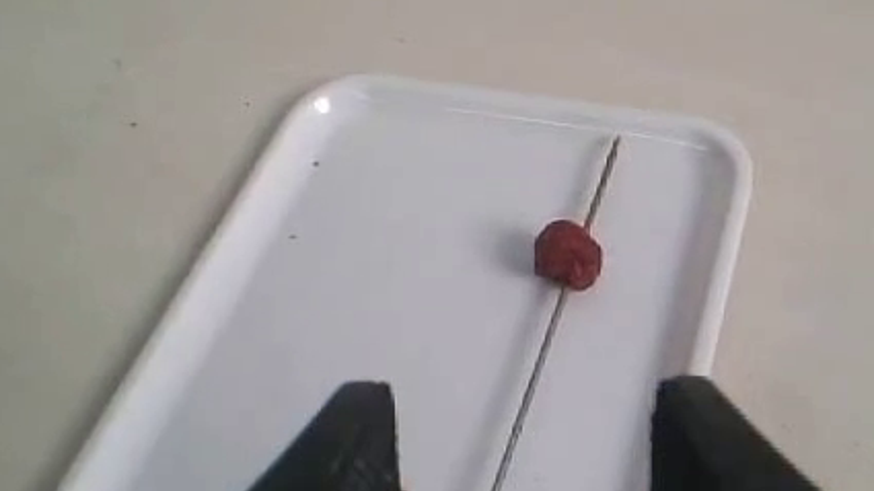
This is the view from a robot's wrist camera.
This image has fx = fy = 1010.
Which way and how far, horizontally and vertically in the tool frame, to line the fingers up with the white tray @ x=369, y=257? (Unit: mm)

54 mm left, then 89 mm down

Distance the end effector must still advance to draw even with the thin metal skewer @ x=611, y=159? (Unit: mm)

266 mm

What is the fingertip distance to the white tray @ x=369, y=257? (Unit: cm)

26.7 cm

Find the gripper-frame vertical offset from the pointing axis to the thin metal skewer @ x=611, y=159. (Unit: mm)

58 mm down

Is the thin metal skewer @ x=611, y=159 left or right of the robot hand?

right

